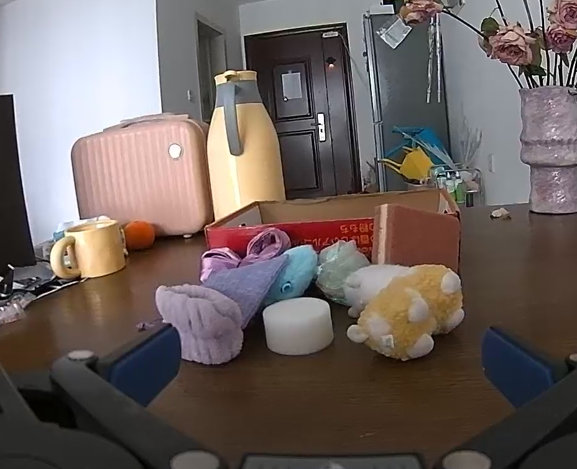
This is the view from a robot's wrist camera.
[request] What's the camera's distance to pixel x=492, y=168?
[reply] 2.05 m
[request] What's the camera's distance to pixel x=280, y=69?
[reply] 5.01 m
[request] What's the camera's distance to pixel x=62, y=42?
[reply] 3.06 m
[request] What's the camera's distance to pixel x=150, y=24?
[reply] 2.92 m
